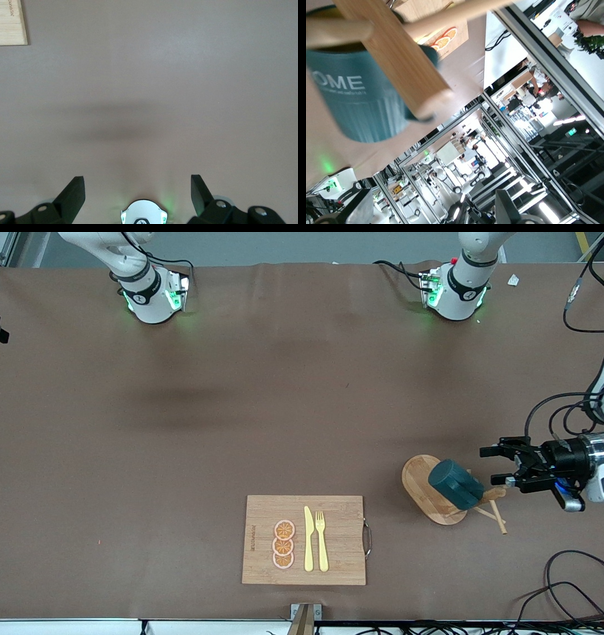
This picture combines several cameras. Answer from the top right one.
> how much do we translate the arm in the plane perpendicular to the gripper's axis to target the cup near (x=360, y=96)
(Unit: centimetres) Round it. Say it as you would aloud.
Five centimetres left, eight centimetres up.
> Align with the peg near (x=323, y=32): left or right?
Left.
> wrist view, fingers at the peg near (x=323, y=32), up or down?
Up.
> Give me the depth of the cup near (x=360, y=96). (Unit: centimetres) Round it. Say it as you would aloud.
Fourteen centimetres.
